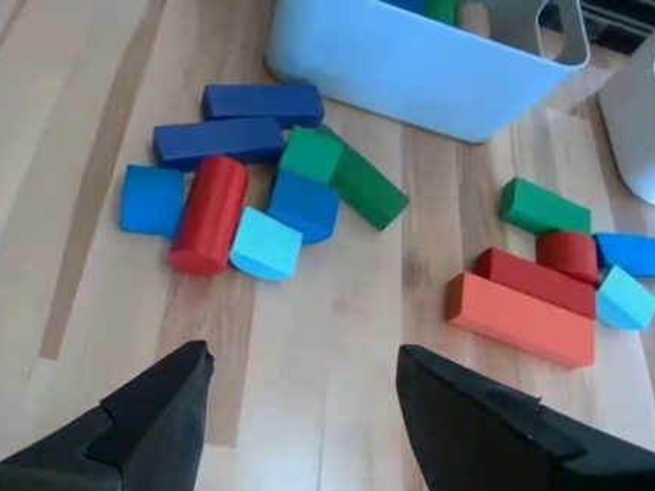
Locate the green bar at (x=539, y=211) first; is the red cylinder block at (x=216, y=198) on its left or right side in the image?
Answer:
left
Locate the blue block at (x=288, y=101) first; is the green bar on its left or right side in the image?
Answer:
right
Is the red cylinder block at (x=216, y=198) wider than what fits between fingers that open to 0.04 m? Reply YES or NO.
Answer:
NO
On screen, must the blue block at (x=288, y=101) move down or up to reach the red cylinder block at (x=216, y=198)?
Answer:
down
Toward the green bar in the image: is the blue block at (x=288, y=101) moved up or down?
Answer:
down
